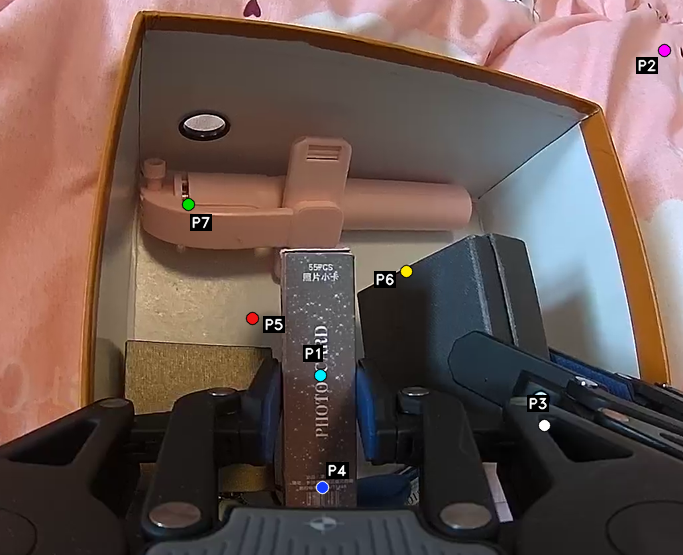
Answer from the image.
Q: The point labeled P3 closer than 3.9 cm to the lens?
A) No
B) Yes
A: A
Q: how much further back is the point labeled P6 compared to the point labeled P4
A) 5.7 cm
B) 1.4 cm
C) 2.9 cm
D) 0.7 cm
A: A
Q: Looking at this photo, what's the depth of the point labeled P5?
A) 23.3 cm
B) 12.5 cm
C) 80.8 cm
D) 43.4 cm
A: A
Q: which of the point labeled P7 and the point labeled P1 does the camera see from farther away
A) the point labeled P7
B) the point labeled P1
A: A
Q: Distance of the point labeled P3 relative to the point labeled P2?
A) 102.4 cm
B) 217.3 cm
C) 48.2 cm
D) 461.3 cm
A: C
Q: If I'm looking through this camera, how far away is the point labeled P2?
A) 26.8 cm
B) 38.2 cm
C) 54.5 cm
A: B
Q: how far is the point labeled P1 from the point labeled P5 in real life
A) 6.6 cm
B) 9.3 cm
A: B
